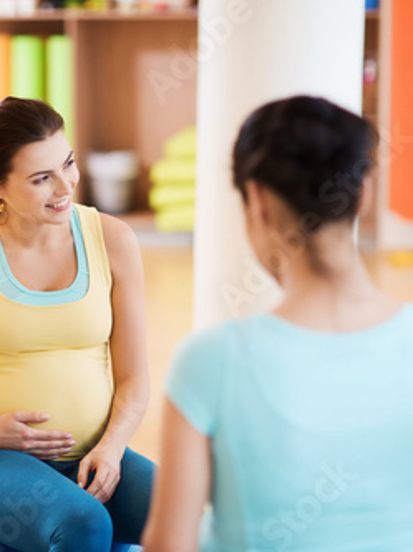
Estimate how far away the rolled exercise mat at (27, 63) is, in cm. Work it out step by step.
Endpoints: (27, 35), (27, 98)
Actual span ≈ 33.7 cm
Span in the image = 98 - 35 = 63 px
Focal length ≈ 1850 px
Distance from the camera = focal length * actual span / span in the image = 1850 * 33.7 / 63 = 989.6 cm
